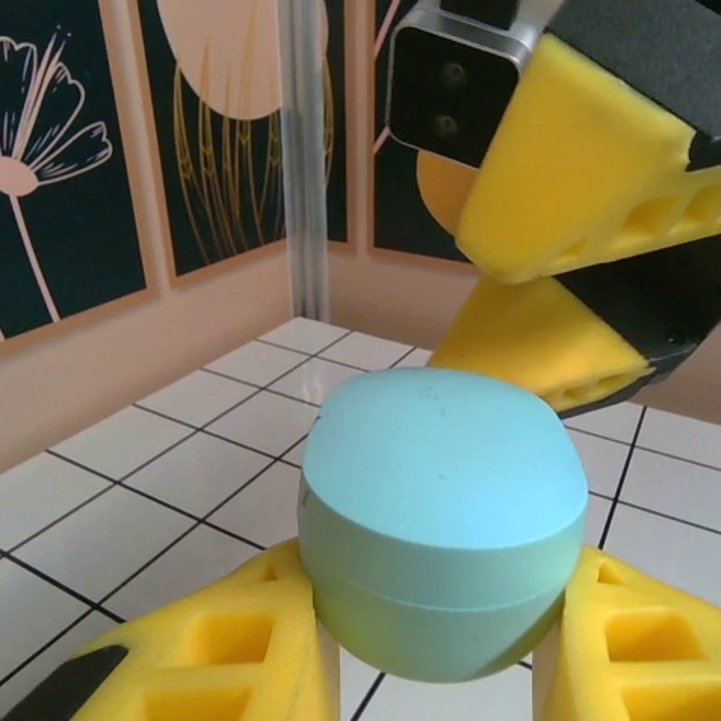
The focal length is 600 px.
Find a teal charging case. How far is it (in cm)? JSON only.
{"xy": [445, 490], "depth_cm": 7.1}
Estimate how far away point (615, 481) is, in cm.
56.6
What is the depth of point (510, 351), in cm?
16.1
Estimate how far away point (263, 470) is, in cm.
55.6
